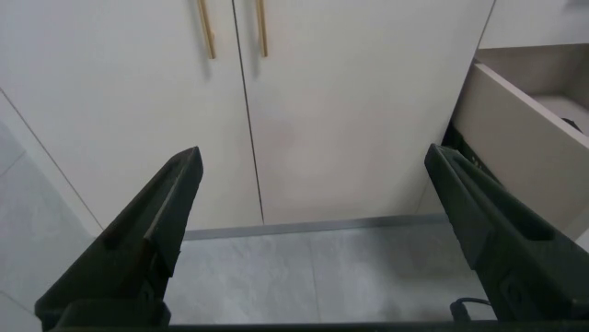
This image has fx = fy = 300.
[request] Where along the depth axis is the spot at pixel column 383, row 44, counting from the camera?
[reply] Roughly 19.7 in from the viewpoint.
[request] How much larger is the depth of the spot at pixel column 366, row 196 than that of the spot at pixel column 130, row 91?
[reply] 10.0 in more distance.
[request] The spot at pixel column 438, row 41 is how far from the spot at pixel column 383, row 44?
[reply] Estimated: 3.8 in.
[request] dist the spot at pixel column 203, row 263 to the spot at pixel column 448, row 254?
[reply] Looks like 28.5 in.
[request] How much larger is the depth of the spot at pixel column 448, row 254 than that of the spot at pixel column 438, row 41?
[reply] The spot at pixel column 448, row 254 is 14.2 in farther back.
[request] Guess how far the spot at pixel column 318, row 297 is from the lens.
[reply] Somewhere near 31.2 in.
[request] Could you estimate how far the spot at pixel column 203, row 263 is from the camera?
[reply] Approximately 34.2 in.
